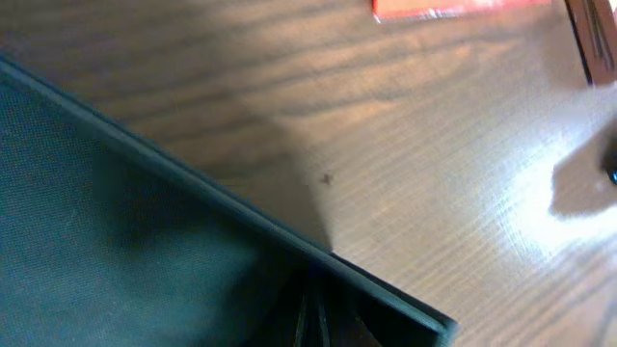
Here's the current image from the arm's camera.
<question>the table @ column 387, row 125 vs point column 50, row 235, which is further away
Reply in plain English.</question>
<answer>Of the pair the table @ column 387, row 125 and point column 50, row 235, the one farther out is the table @ column 387, row 125.</answer>
